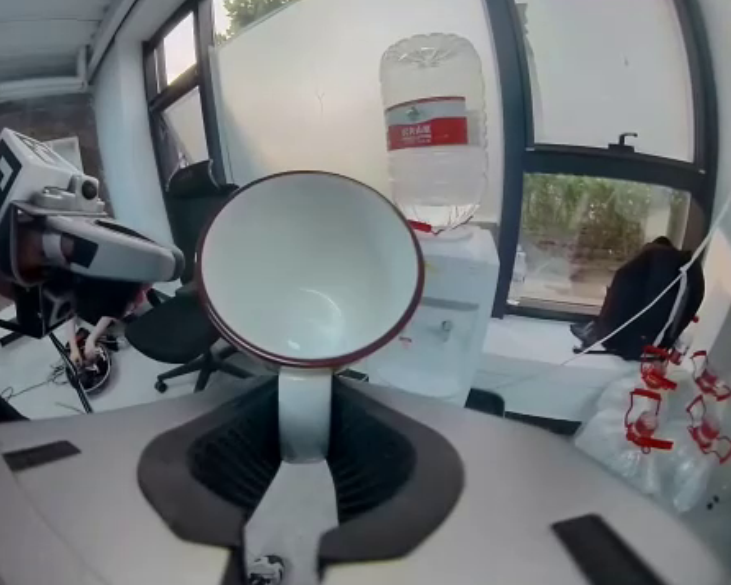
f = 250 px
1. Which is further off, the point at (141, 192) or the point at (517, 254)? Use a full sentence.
Looking at the point at (141, 192) and the point at (517, 254), the one further back is the point at (141, 192).
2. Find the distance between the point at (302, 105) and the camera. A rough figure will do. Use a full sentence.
The depth of the point at (302, 105) is 1069 mm.
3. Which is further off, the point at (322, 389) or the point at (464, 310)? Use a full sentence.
Between the point at (322, 389) and the point at (464, 310), the more distant from the lens is the point at (464, 310).
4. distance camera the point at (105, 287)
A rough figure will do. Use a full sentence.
From the look of it, the point at (105, 287) is 132 mm from the camera.
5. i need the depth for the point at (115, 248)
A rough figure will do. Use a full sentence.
The depth of the point at (115, 248) is 107 mm.
